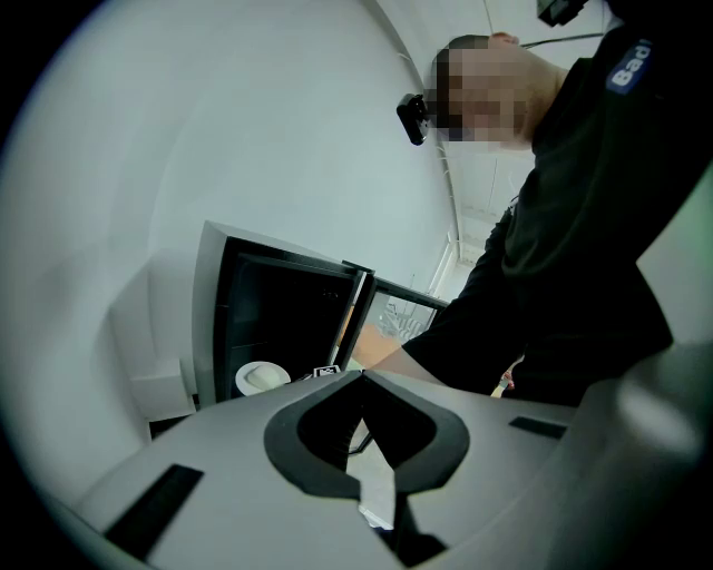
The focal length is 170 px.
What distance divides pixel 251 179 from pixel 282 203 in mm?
177

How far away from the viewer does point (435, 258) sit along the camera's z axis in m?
3.353

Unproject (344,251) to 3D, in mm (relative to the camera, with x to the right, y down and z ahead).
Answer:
(-95, -241, 1164)

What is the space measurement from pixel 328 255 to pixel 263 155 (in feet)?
2.170

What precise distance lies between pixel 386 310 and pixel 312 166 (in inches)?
30.16

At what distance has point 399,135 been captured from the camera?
108.9 cm

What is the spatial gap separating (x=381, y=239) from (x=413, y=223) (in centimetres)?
70.7

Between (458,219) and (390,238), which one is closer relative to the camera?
(390,238)

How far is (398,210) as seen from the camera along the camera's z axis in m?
1.528

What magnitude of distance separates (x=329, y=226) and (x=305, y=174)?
0.330 meters

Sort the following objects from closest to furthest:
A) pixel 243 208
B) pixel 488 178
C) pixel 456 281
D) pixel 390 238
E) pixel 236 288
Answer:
pixel 236 288 < pixel 243 208 < pixel 390 238 < pixel 488 178 < pixel 456 281

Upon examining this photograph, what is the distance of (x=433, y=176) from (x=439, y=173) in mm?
242

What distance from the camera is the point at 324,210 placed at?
900mm

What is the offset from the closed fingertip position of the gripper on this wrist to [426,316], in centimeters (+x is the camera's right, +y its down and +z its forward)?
(25.3, 6.9, 50.5)

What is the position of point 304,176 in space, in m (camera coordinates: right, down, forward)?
(-0.260, -0.530, 0.714)

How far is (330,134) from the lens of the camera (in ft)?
2.292

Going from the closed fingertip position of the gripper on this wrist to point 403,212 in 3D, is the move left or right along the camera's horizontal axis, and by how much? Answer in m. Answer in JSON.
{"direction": "right", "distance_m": 0.463}

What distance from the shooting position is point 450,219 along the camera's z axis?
328.4 centimetres

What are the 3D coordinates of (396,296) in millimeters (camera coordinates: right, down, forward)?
(120, 37, 527)

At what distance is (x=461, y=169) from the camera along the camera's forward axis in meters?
2.117

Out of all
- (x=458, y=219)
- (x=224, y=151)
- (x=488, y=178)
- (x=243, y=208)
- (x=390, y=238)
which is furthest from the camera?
(x=458, y=219)

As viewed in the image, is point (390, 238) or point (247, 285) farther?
point (390, 238)

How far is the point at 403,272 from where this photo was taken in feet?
7.330

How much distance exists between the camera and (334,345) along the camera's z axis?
0.543 meters

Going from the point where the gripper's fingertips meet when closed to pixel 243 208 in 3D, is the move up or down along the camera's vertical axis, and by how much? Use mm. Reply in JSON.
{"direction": "up", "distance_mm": 358}

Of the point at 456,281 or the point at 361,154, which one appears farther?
the point at 456,281

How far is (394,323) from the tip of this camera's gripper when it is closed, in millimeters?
503
